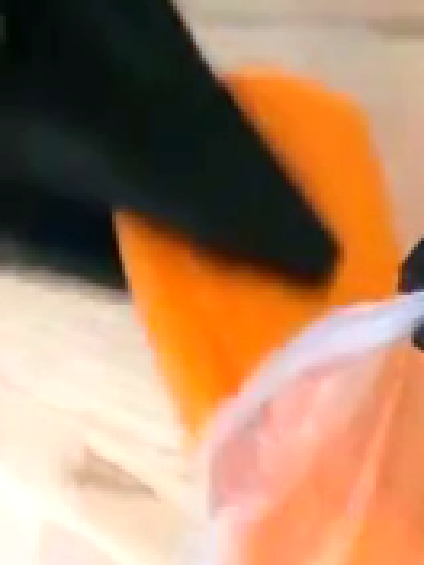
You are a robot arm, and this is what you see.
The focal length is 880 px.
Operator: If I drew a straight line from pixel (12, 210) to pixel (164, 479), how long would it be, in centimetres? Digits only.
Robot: 12.6
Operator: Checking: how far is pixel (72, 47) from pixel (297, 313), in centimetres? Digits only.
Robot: 5.8
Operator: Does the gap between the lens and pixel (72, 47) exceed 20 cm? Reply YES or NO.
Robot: NO.
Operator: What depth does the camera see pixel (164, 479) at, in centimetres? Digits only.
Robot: 27.8
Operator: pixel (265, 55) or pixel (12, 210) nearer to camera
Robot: pixel (12, 210)
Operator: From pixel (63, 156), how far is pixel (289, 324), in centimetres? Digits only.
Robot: 4.7
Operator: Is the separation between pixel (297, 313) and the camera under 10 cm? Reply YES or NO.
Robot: NO.
